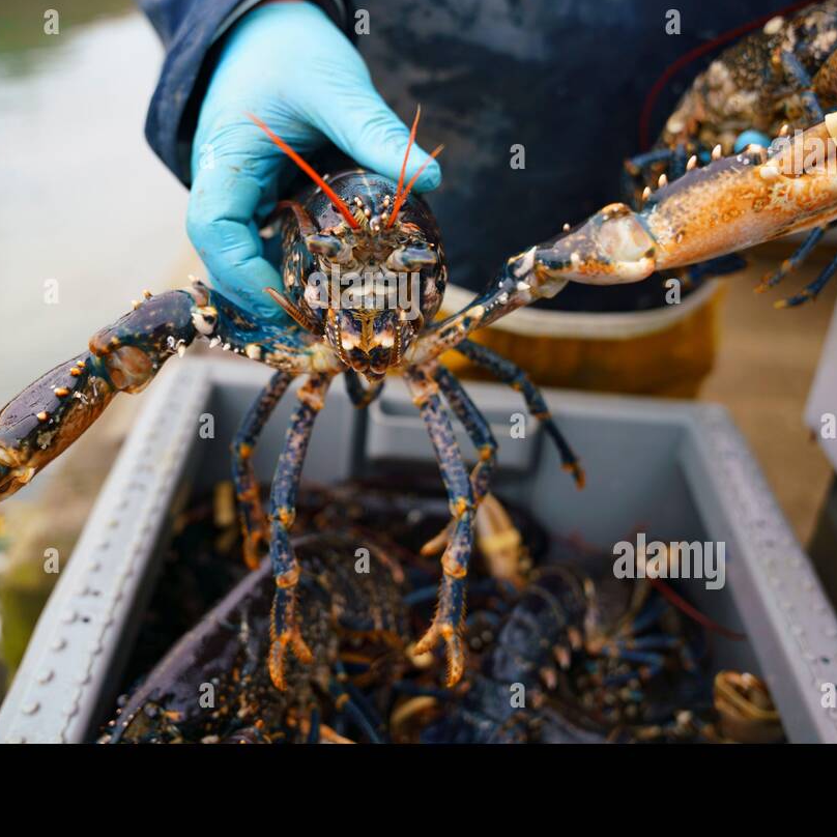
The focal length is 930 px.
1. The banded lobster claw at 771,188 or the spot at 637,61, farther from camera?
The spot at 637,61
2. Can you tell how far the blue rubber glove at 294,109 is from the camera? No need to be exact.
40 centimeters
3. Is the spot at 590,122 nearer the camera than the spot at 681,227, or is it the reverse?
The spot at 681,227
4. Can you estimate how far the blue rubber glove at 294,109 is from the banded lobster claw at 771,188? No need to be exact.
20 centimeters
